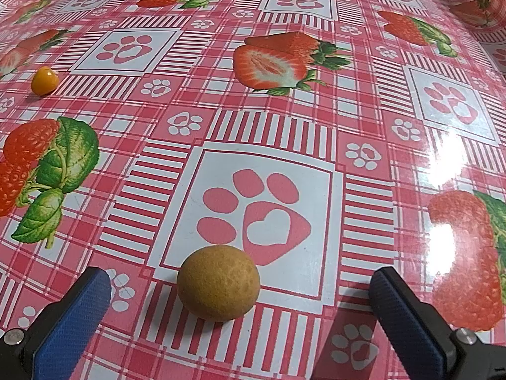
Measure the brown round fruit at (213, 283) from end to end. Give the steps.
Real size ≈ 2.7 cm
Edge pixels: (177, 283), (260, 283)
Size in pixels = 260 − 177 = 83 px
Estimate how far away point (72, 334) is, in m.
0.075
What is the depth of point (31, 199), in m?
0.136
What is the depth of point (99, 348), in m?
0.097
